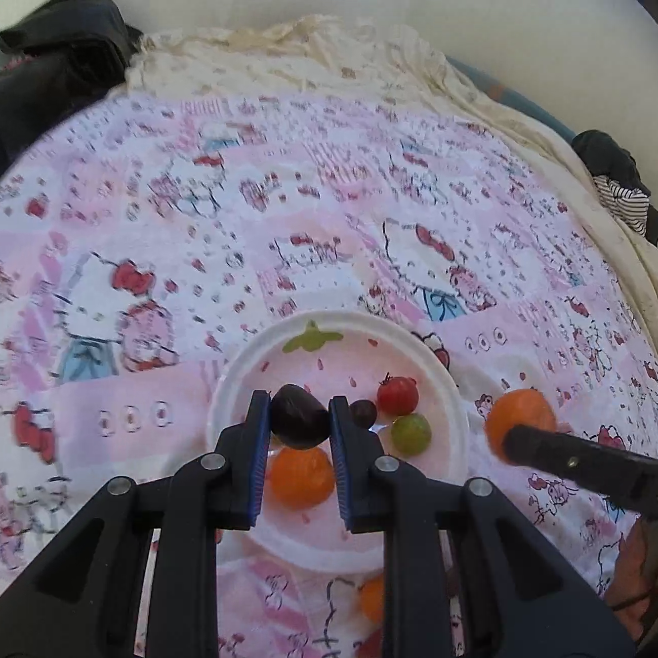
Q1. one word, left or right: which side of the dark plum is the white plate seen at <438, 365> on in the picture?
A1. Right

Q2. i need to know: does the dark plum go farther from the camera or closer to the camera when it's moved to the white plate seen at <438, 365>?
A2. Farther

Q3. Would the dark plum be too wide to fit between fingers spread 55 mm apart? (yes/no)
A3. No

